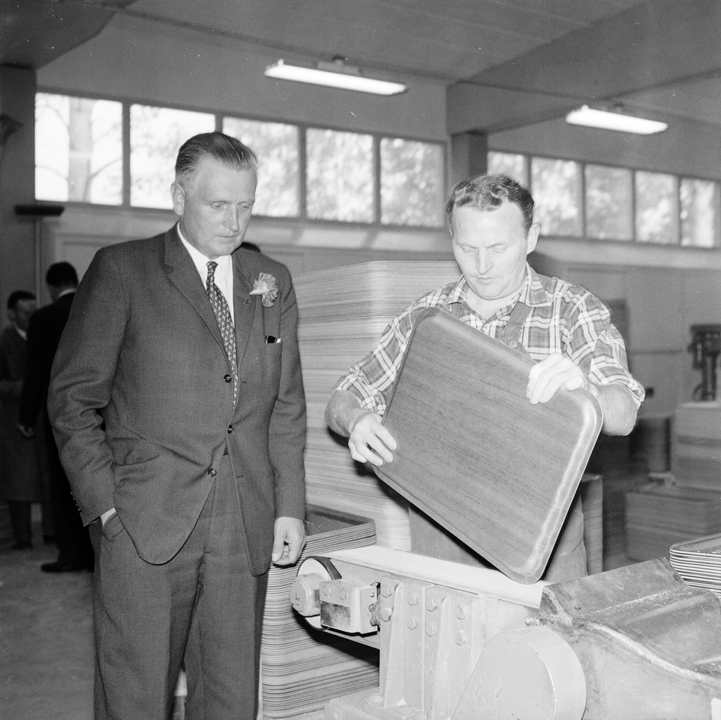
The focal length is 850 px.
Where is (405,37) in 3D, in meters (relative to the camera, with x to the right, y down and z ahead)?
(0.38, -2.73, 7.17)

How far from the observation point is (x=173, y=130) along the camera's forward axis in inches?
300

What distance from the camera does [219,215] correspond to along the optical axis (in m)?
1.91

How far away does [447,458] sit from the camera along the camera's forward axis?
1.61 m

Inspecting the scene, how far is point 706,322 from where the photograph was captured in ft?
32.1

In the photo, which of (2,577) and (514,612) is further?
(2,577)

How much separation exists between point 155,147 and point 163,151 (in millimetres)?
81

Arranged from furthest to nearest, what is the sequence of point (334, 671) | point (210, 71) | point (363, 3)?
1. point (210, 71)
2. point (363, 3)
3. point (334, 671)

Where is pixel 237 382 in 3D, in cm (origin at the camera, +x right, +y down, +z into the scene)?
(-28, 5, 192)

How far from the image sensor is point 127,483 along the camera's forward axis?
6.11 ft

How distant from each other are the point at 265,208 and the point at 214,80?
130 cm

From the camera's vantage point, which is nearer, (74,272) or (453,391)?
(453,391)

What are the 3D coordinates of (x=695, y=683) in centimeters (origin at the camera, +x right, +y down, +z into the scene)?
(46, 45, 117)

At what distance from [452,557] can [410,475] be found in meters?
0.44

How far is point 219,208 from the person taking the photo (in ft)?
6.25

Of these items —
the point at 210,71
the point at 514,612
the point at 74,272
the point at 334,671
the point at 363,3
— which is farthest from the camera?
the point at 210,71

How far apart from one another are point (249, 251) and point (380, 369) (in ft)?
1.47

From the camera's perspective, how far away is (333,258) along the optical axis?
8672 mm

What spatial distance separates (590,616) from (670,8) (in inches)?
244

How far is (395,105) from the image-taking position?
8.75 meters

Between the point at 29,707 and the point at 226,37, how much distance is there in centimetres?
600

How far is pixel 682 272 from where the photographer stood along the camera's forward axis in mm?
7871

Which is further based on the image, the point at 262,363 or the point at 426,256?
the point at 426,256
